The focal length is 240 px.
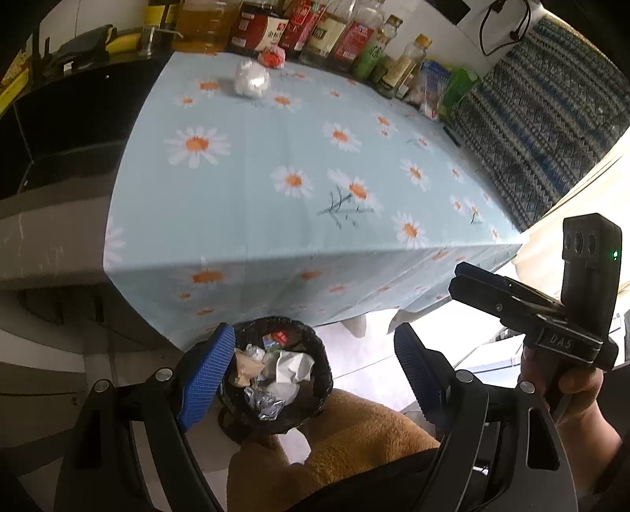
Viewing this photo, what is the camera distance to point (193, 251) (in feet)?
0.51

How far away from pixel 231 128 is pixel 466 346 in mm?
1937

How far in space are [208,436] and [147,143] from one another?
983 mm

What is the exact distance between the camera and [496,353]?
47.40 inches

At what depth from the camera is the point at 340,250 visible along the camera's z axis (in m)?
0.21

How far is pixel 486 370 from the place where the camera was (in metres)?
1.11

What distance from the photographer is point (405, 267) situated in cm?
32.5

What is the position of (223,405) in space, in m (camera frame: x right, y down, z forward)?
(-0.170, 0.260, 0.370)

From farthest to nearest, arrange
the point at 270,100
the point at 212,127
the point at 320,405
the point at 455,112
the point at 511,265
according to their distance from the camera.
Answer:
the point at 511,265, the point at 455,112, the point at 320,405, the point at 270,100, the point at 212,127

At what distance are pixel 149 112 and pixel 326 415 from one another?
1.908 feet

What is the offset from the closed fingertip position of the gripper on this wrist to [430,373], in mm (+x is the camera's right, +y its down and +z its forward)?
(42, 5, -55)

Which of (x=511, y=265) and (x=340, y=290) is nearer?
(x=340, y=290)

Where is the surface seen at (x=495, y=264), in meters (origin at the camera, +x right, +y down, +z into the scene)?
(0.547, 0.003, 0.599)

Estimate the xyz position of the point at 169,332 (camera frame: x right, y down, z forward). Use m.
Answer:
(-0.225, 0.106, 0.313)

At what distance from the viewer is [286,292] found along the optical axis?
0.30m

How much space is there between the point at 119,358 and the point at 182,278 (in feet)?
2.98

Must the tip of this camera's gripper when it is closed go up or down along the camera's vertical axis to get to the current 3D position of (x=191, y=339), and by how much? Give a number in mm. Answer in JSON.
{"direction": "down", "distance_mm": 123}

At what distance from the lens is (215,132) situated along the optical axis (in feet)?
0.68

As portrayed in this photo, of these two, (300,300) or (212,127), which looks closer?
(212,127)

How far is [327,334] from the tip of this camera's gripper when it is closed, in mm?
1042

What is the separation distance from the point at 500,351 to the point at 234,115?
5.827 ft

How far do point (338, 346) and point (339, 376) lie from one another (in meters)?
0.15

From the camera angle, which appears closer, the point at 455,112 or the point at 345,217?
the point at 345,217

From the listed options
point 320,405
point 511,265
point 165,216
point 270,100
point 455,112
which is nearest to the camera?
point 165,216

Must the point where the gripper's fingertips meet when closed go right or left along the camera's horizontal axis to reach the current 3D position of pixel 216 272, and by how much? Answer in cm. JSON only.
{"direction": "left", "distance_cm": 7.8}

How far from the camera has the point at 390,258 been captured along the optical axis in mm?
268

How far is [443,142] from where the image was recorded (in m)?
0.51
